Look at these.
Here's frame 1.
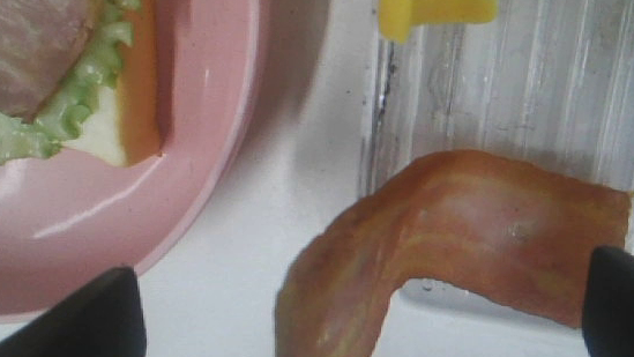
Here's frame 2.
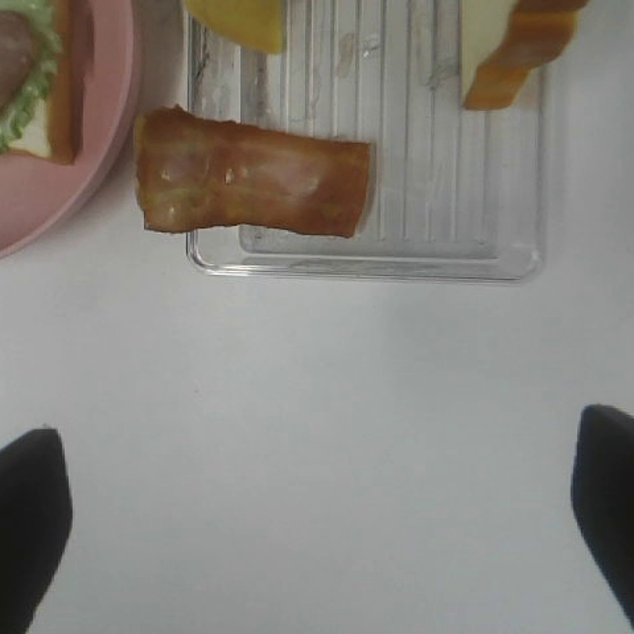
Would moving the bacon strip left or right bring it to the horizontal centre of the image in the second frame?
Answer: Right
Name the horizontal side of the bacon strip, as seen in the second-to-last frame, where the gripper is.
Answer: Left
